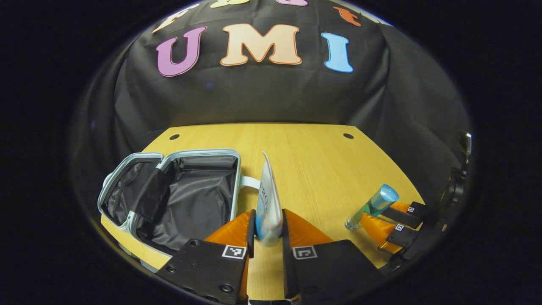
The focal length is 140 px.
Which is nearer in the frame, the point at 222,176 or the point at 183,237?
the point at 183,237

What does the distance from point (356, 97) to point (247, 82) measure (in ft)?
1.86

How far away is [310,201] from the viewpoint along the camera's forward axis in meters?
0.29

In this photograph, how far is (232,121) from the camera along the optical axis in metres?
0.63

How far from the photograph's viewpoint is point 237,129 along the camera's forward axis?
1.957ft

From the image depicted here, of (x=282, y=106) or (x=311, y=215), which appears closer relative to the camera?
(x=311, y=215)

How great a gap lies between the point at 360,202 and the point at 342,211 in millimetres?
67

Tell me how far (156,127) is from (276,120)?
724mm

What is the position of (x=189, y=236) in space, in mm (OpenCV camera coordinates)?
(-164, 185, 191)

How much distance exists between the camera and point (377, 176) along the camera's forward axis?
0.34m

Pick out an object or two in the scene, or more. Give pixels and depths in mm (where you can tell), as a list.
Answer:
- wooden table (322,161): 413 mm
- small pale suitcase (235,177)

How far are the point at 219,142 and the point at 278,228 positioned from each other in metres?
0.48

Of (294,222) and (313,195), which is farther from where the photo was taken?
(313,195)

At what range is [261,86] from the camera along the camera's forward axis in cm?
51.7

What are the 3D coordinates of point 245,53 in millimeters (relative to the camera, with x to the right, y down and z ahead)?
(-102, -476, 400)

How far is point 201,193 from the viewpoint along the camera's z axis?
0.28 metres

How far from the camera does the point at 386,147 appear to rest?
0.63 metres

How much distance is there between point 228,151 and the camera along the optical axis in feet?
1.05
